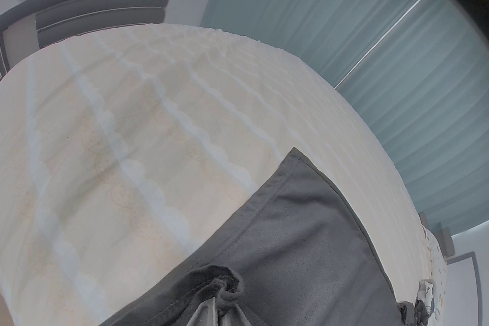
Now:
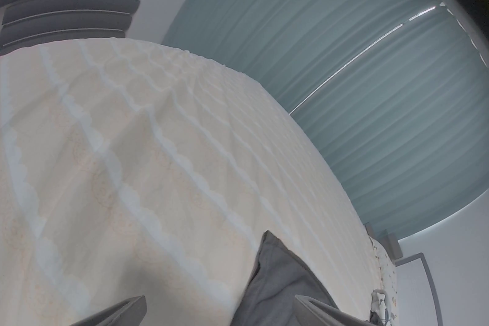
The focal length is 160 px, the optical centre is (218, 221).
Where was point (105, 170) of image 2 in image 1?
[153, 86]
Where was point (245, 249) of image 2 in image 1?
[268, 154]
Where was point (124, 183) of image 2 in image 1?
[166, 97]
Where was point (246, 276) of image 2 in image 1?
[268, 173]
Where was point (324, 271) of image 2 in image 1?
[363, 216]
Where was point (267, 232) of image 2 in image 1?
[293, 149]
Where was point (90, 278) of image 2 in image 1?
[132, 140]
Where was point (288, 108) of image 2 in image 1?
[332, 81]
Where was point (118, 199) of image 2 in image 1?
[161, 104]
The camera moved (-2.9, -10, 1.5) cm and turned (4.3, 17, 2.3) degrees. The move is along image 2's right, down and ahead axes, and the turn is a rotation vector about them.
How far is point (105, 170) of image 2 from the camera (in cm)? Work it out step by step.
In image 1: (153, 86)
Lens distortion: too large to triangulate
Depth by eye ≈ 11.0 cm
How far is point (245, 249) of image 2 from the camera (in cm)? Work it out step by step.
In image 1: (268, 154)
Lens distortion: small
Without the rotation = (268, 154) rotated by (-4.3, -17, -2.3) degrees = (216, 169)
Disparity in y = 169 − 249 = -80 px
Pixels from centre = 169 − 221 = -52 px
Depth = (focal length × move down − pixels from centre × move ahead) / disparity = (160 × (-10) − (-52) × 1.5) / (-80) = (-1600 − (-78)) / (-80) = -1522 / (-80) = 19.0 cm
